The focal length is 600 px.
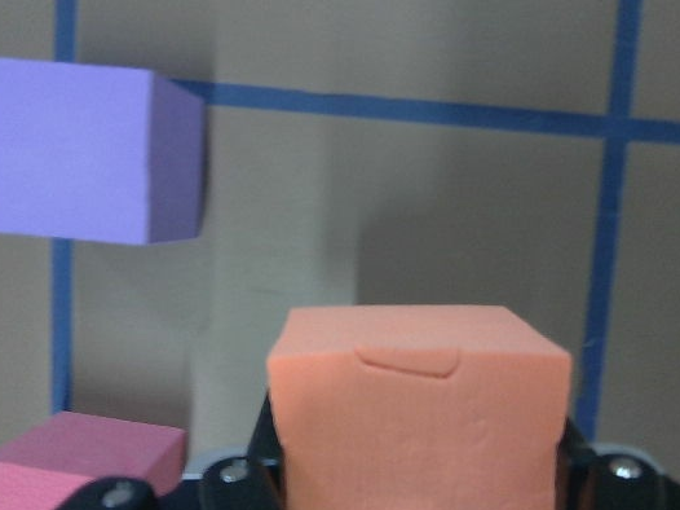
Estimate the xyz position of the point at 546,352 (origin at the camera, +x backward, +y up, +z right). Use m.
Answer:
(-0.120, -0.020, 0.042)

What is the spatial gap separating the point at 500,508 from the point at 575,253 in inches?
6.23

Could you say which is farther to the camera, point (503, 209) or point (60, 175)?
point (503, 209)

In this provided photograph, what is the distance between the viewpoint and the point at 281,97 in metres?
0.27

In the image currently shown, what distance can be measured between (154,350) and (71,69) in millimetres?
124

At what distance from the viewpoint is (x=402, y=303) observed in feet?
0.86

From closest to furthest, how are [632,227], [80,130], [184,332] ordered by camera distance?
[80,130] → [632,227] → [184,332]

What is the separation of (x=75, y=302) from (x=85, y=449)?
68 millimetres

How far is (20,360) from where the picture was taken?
282 millimetres

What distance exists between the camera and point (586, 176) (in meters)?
0.25

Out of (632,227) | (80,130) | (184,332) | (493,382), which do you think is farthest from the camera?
(184,332)

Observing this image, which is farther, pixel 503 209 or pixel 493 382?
pixel 503 209

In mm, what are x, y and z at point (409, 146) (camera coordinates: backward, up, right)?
(-260, 47, 30)

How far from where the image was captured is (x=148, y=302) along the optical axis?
27.4cm

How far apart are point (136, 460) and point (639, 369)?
8.46 inches

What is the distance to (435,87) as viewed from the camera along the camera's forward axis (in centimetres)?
26.1

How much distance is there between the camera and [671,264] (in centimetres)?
25.1

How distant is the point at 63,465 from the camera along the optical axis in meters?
0.23

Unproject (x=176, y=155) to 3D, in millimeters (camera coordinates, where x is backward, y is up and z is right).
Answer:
(-238, 39, -64)

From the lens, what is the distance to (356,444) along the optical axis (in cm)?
12.1

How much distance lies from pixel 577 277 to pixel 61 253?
0.23 meters

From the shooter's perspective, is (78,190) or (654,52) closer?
(78,190)

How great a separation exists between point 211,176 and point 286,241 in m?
0.04
